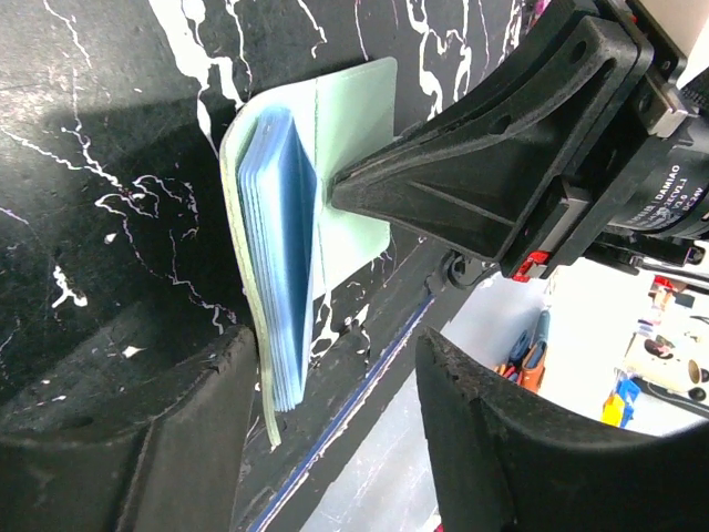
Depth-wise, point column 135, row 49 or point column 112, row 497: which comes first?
point column 112, row 497

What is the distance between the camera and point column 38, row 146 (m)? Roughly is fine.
0.12 m

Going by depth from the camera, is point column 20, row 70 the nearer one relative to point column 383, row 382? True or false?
true

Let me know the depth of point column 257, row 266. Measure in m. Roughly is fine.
0.14 m

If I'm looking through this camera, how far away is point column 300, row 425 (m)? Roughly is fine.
0.28 m

